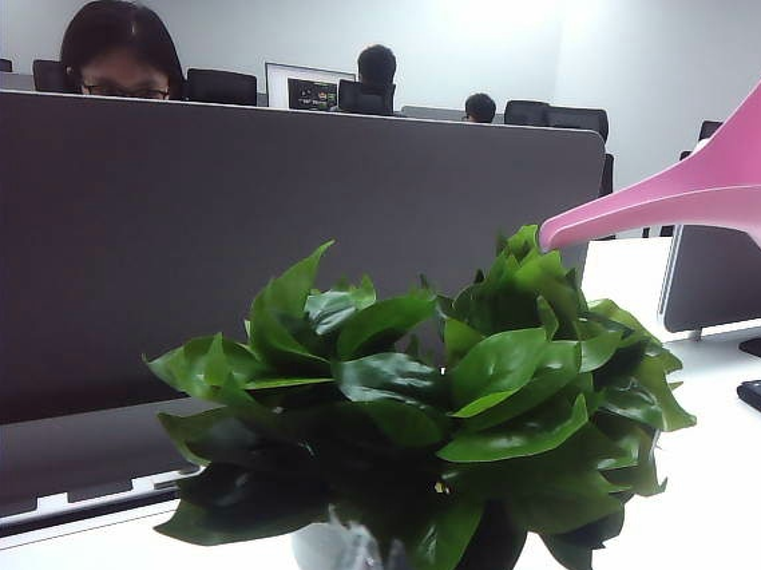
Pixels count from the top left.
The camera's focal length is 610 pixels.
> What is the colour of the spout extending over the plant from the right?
Pink
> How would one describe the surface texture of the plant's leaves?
The leaves have a smooth, glossy surface that reflects light.
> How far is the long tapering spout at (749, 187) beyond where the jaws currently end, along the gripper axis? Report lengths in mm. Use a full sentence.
Only counting the approach direction, the long tapering spout at (749, 187) is forward of the fingertip plane by 275 millimetres.
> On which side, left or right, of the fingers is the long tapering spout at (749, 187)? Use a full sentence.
To bring the tool in line with the long tapering spout at (749, 187), nudge it right.
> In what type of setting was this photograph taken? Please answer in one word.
Office
